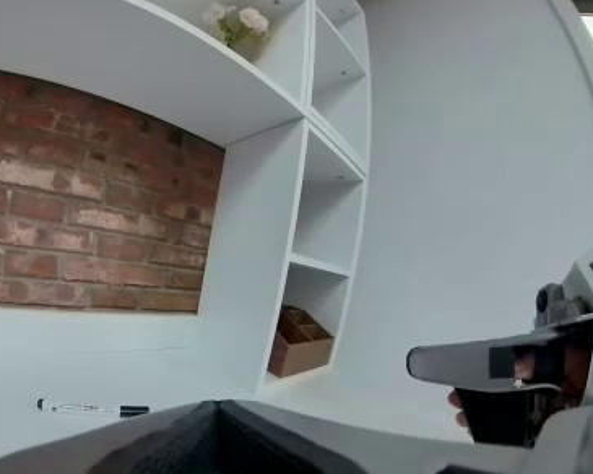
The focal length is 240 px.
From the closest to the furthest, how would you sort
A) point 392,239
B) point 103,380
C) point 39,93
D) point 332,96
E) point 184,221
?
point 103,380
point 39,93
point 184,221
point 392,239
point 332,96

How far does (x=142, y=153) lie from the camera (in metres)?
0.486

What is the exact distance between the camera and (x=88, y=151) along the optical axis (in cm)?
38.6

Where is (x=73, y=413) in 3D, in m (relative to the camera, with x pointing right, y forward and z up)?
(-0.247, 0.159, -0.205)

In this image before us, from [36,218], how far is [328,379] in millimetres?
727

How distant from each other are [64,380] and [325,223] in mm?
683

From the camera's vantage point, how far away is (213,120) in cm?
47.6

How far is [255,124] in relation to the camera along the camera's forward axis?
488 millimetres

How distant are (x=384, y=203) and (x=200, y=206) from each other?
1.553ft

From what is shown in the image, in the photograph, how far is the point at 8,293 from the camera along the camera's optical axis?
0.246 metres

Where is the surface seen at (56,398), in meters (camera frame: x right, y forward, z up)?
(-0.296, 0.168, -0.205)

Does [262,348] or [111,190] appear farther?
[111,190]

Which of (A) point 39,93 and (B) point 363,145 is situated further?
(B) point 363,145

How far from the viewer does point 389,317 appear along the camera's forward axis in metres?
0.590

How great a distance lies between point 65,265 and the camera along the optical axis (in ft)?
1.134

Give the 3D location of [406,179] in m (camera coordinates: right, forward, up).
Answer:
(0.283, 0.652, 0.148)

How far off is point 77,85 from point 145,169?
23.3 cm

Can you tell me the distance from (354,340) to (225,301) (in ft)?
1.159

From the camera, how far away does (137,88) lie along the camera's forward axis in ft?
1.158

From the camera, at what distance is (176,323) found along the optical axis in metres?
0.479

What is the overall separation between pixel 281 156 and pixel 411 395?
1.946 ft

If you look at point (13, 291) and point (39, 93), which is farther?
point (39, 93)

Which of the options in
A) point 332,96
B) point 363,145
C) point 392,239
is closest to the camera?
point 392,239
